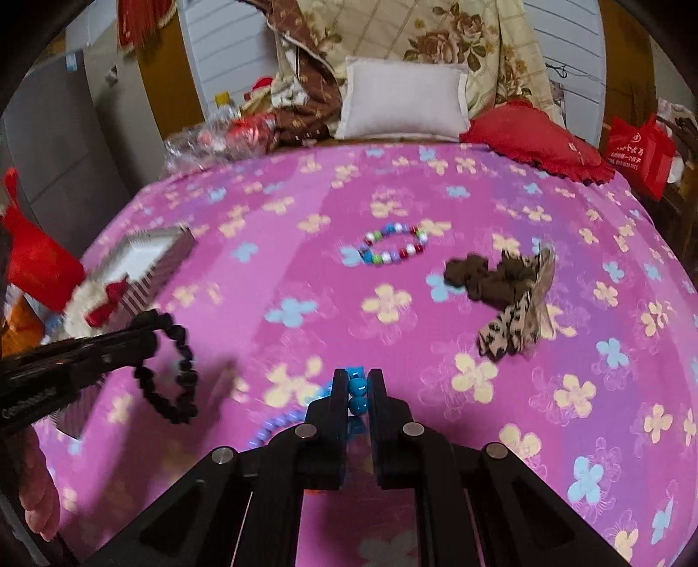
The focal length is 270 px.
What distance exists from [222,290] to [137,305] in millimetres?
124

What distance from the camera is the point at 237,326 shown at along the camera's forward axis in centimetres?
23.5

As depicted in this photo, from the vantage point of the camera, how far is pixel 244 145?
687 mm

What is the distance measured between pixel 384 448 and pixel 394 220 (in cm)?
28.6

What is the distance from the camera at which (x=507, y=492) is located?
0.153ft

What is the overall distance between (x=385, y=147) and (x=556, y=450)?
23.40 inches

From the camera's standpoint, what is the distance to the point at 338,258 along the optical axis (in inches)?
10.91

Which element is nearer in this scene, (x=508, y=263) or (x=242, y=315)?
(x=508, y=263)

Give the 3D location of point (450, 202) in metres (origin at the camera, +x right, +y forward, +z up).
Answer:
(0.136, 0.330, 0.147)

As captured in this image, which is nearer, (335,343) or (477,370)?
(477,370)

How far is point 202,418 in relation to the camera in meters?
0.179

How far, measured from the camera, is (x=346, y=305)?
0.772ft

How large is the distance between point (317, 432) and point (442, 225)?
0.285 m

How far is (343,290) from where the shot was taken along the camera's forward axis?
24.7 centimetres

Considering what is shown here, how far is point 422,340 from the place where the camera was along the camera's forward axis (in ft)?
0.662

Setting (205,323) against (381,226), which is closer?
(205,323)

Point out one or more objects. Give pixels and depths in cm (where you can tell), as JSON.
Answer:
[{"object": "blue bead bracelet", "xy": [357, 391]}, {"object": "red cushion", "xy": [537, 140], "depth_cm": 41.4}, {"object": "clear plastic bag", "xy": [210, 140]}, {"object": "pink flowered bedspread", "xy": [393, 201], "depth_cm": 34.5}, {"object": "beige pillow", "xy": [402, 98], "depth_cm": 61.4}]

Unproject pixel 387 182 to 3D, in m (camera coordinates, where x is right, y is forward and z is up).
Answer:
(0.056, 0.382, 0.196)
